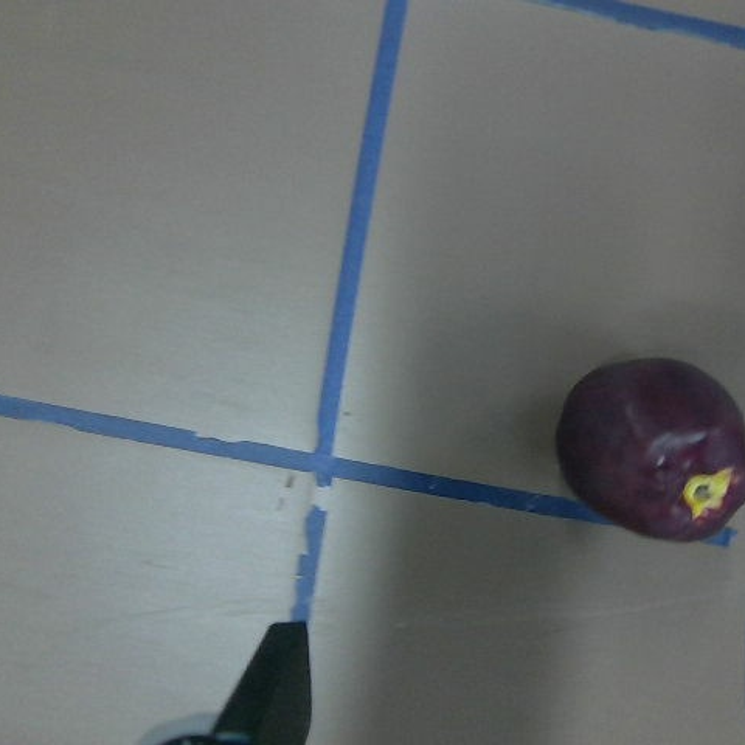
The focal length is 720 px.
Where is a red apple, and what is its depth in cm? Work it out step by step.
Location: (652, 433)
Edge pixels: (635, 361), (671, 539)
Span in the image = sqrt((671 - 635)^2 + (539 - 361)^2) = 182 px
True span ≈ 7.6 cm
Distance from the camera = focal length * true span / span in the image = 720 * 7.6 / 182 = 30.1 cm
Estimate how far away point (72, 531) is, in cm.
35.5
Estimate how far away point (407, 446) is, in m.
0.353
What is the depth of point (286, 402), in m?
0.350
